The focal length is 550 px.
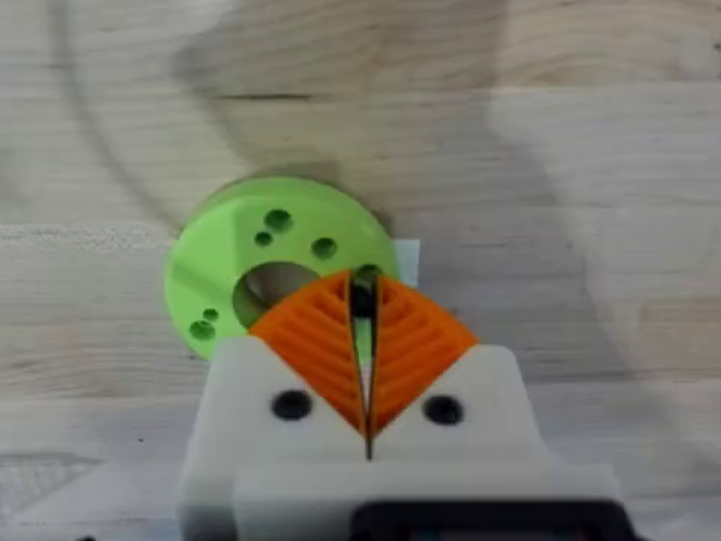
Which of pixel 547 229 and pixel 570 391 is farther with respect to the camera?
pixel 570 391

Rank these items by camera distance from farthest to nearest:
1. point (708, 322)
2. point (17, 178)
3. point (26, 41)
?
point (708, 322) → point (17, 178) → point (26, 41)

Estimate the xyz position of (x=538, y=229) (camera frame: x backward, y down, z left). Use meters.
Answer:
(-0.216, -0.016, -0.070)

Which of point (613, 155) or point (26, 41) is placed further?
point (613, 155)

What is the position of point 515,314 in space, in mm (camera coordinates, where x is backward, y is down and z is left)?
(-238, 19, -67)

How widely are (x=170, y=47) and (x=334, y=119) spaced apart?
5.8 centimetres

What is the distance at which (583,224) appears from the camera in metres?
0.216

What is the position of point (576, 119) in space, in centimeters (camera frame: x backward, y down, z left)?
(-19.4, -5.3, -7.6)

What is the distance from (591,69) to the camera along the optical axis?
0.185 m

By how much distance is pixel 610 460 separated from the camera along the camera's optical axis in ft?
0.953

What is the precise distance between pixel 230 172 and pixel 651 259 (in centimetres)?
17.1

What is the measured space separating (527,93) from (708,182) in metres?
0.081

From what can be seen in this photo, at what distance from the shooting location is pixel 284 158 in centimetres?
19.7

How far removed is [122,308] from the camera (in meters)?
0.230

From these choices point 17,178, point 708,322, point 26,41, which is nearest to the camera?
point 26,41

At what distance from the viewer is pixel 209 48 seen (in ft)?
0.581

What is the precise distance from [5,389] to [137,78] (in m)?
0.164

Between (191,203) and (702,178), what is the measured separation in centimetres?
19.2

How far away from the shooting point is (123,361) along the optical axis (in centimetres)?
24.5

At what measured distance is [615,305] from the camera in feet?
0.778

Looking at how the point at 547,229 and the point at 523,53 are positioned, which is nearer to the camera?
the point at 523,53

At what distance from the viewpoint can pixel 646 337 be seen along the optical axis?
0.247m

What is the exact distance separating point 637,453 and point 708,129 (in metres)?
0.172
